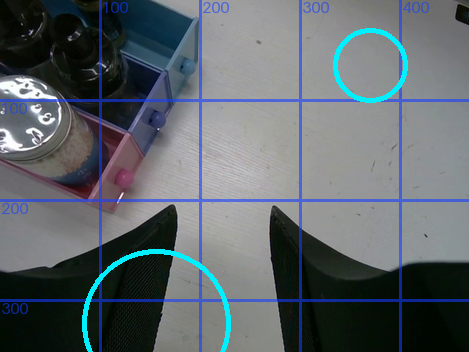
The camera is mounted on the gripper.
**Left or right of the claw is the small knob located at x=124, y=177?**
left

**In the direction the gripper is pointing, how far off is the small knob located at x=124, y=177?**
107 millimetres

